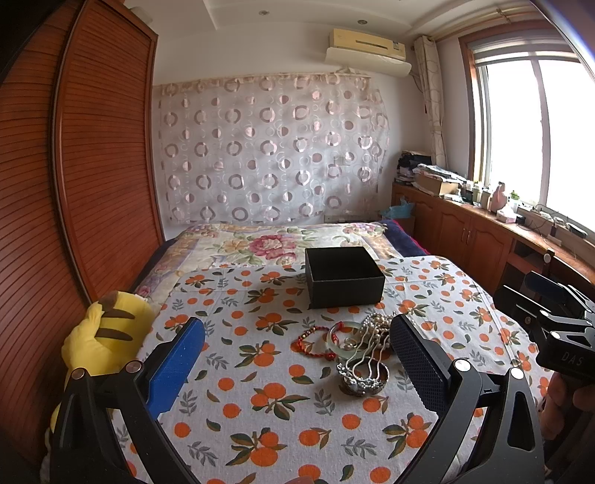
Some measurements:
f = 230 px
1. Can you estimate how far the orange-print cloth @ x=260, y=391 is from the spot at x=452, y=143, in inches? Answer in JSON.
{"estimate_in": 94.6}
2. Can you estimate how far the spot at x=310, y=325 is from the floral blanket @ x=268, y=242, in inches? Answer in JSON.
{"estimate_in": 39.3}
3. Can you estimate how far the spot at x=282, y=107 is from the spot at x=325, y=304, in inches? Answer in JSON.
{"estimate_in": 79.1}
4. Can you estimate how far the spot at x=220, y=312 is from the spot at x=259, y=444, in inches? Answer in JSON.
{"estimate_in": 9.4}
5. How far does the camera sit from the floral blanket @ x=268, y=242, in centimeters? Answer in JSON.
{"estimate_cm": 131.1}
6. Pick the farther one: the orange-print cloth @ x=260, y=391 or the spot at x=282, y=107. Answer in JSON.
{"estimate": "spot at x=282, y=107"}
